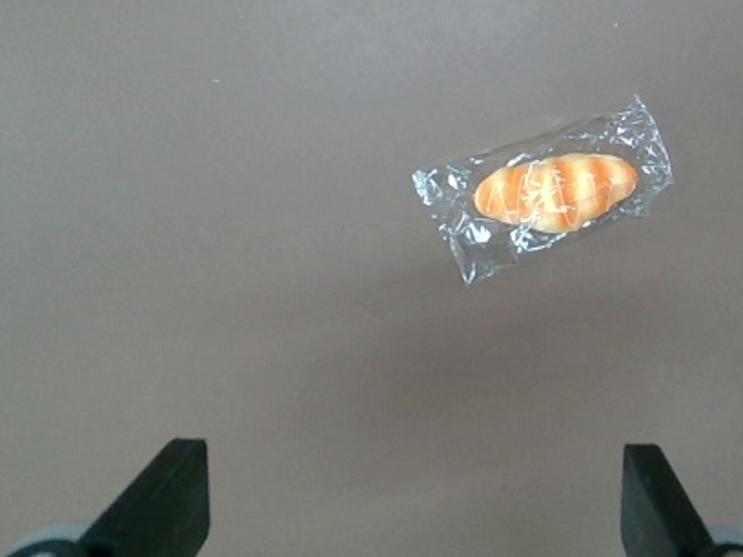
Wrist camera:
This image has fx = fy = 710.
Operator: Quick check: fingertips to the croissant located at (552, 195), along the approach axis, how far in m? Roughly is fine. Leave out the unit.
Robot: 0.41
Operator: What direction, left or right, puts the gripper in line with the croissant located at (552, 195)?
Robot: right
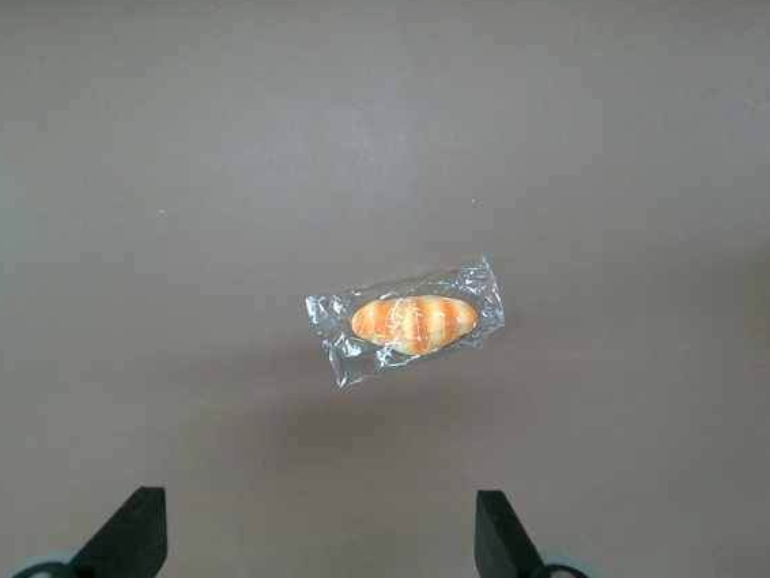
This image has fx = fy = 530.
Operator: Quick check: fingertips to the croissant located at (416, 325), along the approach axis, how far in m? Roughly is fine. Leave out the unit.
Robot: 0.39
Operator: What direction, left or right, puts the gripper in line with the croissant located at (416, 325)?
Robot: right
